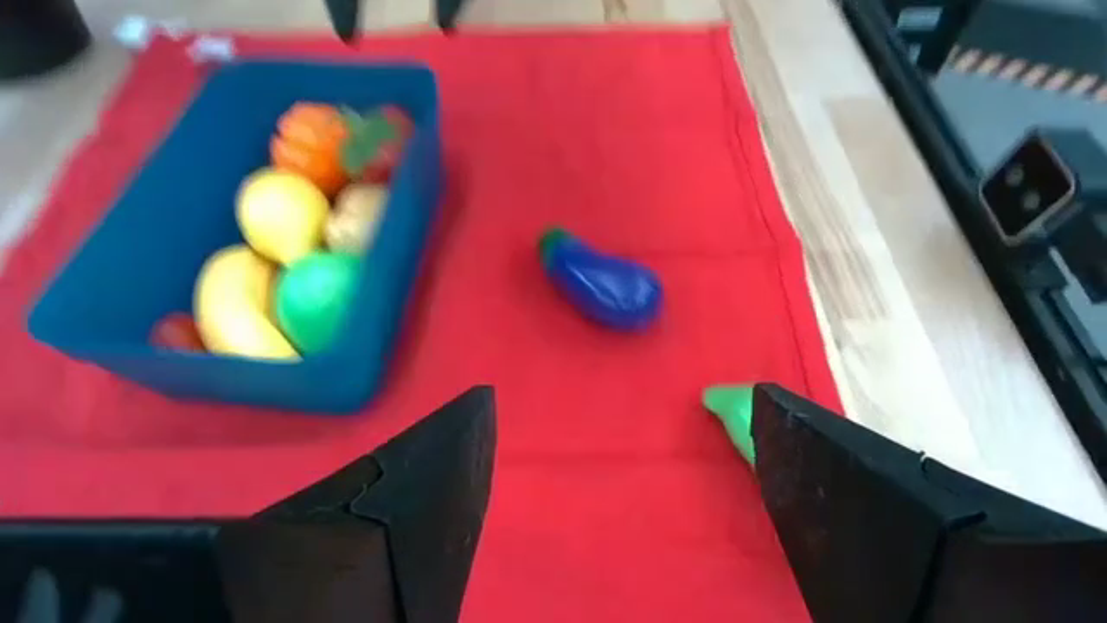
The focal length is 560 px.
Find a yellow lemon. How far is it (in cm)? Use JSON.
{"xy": [282, 208], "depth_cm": 26.8}
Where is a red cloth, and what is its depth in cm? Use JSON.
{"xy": [601, 123], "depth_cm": 36.6}
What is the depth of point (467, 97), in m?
0.384
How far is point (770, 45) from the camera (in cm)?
41.7
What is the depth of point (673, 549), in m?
0.210
